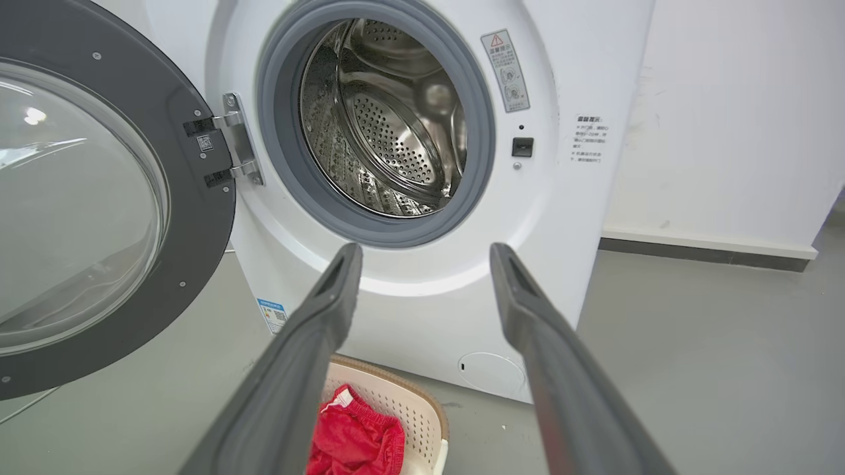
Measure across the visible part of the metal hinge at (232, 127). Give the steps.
True span ≈ 11.9 cm
Endpoints: (223, 95), (247, 175)
Span in pixels = sqrt((247 - 223)^2 + (175 - 95)^2) = 84 px
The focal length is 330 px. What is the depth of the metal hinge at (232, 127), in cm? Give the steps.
Distance from the camera = focal length * true span / span in pixels = 330 * 11.9 / 84 = 46.8 cm
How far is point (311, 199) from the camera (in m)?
0.526
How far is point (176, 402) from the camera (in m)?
0.655
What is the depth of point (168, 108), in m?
0.402
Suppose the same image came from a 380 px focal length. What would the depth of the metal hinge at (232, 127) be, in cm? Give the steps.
Distance from the camera = focal length * true span / span in pixels = 380 * 11.9 / 84 = 53.8 cm
